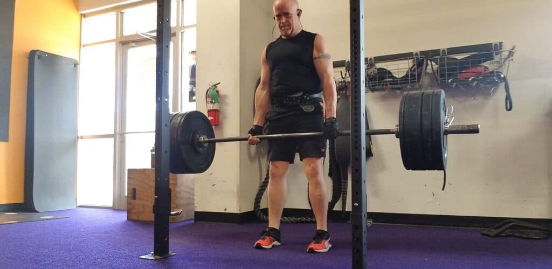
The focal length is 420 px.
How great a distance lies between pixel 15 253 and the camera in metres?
2.26

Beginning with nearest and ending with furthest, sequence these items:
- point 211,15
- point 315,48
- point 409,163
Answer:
point 409,163, point 315,48, point 211,15

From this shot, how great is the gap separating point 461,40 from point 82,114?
173 inches

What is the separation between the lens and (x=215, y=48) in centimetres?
363

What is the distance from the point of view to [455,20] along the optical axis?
3.20 metres

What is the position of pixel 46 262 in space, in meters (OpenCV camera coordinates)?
(-1.11, 0.62, 2.04)

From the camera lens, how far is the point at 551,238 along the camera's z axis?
2611 millimetres

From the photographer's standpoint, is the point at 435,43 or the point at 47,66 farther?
the point at 47,66

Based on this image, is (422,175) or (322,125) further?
(422,175)

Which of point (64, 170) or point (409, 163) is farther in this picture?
point (64, 170)

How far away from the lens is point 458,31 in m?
3.19

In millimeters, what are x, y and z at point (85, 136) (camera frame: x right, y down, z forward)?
(-2338, 27, 5191)

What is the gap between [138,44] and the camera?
4.96m

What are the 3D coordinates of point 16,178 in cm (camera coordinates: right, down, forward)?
(-282, 48, 459)

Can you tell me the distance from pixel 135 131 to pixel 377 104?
287 centimetres

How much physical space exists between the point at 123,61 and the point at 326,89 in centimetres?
352

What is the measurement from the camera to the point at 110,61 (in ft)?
17.0

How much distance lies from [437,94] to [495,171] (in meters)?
1.70

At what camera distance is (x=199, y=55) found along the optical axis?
3.72 meters

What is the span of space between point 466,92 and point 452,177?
25.2 inches

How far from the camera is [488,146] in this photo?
120 inches

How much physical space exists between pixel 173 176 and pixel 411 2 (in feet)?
7.95

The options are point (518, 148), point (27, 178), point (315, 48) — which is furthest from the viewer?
point (27, 178)
